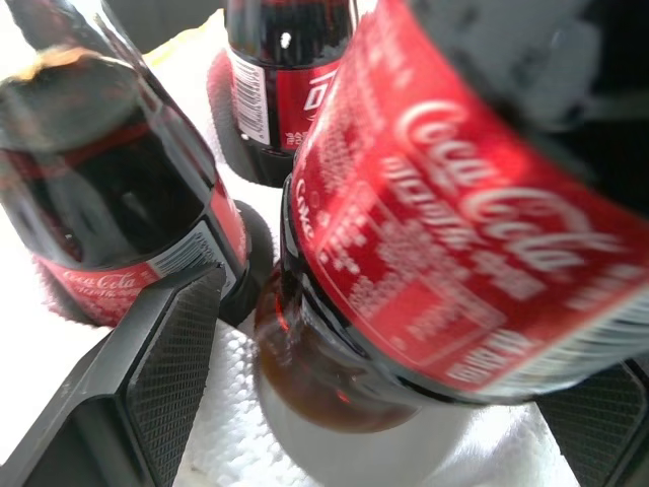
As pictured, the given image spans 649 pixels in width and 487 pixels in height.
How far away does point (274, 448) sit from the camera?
8.9cm

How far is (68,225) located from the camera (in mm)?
79

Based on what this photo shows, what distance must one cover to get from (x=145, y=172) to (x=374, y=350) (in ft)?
0.187

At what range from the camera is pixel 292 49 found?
0.122m

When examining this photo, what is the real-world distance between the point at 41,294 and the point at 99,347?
0.049 metres

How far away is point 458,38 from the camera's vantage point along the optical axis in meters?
0.041

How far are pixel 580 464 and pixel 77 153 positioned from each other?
0.351ft

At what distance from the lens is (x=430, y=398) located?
0.219 ft

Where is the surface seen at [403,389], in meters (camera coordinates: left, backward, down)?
(-0.013, -0.068, 0.024)

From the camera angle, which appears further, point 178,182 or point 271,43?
point 271,43

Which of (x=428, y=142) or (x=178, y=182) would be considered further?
(x=178, y=182)

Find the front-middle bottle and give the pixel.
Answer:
[446,254]

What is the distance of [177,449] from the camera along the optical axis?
0.072 meters

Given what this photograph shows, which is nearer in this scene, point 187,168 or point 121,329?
point 121,329

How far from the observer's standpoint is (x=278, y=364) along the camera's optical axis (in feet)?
0.326

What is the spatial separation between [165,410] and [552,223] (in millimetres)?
64

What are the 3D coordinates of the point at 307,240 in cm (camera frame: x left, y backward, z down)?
(0.3, -6.4, -0.1)

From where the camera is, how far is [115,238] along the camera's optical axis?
0.272 feet
